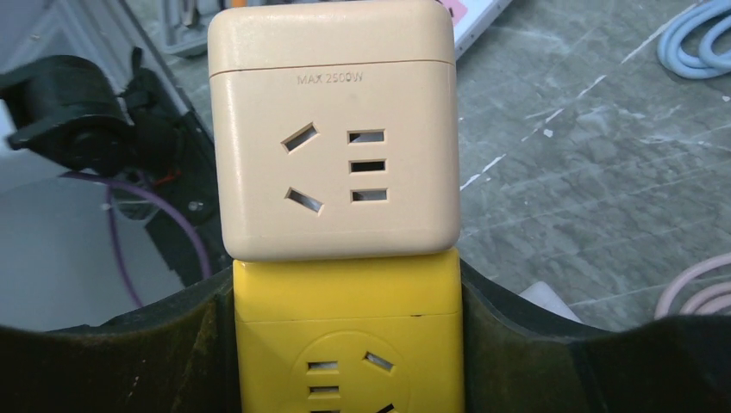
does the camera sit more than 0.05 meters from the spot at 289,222 yes
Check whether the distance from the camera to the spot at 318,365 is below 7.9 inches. yes
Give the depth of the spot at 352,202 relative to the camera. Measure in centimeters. 8 centimeters
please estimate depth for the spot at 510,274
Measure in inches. 12 inches
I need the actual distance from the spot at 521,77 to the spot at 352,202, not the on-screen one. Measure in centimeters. 29 centimeters
